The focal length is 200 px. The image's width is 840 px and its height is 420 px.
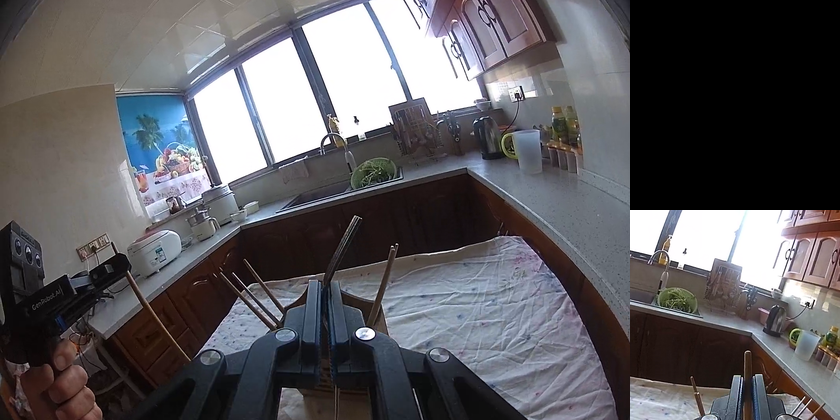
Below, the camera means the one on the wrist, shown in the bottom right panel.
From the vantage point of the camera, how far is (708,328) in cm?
131.5

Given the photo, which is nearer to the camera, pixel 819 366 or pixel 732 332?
pixel 819 366

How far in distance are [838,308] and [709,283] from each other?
3.413ft

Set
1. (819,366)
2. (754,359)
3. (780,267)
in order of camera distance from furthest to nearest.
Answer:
1. (780,267)
2. (754,359)
3. (819,366)

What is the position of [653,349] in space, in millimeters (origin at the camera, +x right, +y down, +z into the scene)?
(-532, 221, 1244)

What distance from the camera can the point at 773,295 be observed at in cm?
209.4

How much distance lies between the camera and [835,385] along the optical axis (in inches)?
34.56

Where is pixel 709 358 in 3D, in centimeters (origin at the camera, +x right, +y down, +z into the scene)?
(-17.7, 30.0, 137.6)

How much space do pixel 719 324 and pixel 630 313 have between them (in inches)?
22.87

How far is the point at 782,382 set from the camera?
0.959m

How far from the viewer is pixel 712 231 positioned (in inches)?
74.06

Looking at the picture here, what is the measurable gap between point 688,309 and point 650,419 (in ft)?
3.581

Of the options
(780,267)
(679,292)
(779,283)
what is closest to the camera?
(679,292)

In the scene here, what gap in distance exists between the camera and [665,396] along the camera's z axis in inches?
20.61

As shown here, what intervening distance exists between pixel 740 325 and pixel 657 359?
64.3 cm

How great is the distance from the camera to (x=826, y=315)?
1522 millimetres

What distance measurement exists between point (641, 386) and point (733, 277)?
4.281 feet

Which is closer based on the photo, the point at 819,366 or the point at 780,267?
the point at 819,366

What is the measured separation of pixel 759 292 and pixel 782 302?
26.7 cm

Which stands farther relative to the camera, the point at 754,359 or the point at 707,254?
the point at 707,254

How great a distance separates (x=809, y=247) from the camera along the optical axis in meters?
1.460

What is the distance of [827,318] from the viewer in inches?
59.29

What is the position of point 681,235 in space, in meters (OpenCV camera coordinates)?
(-0.509, -0.761, 1.799)
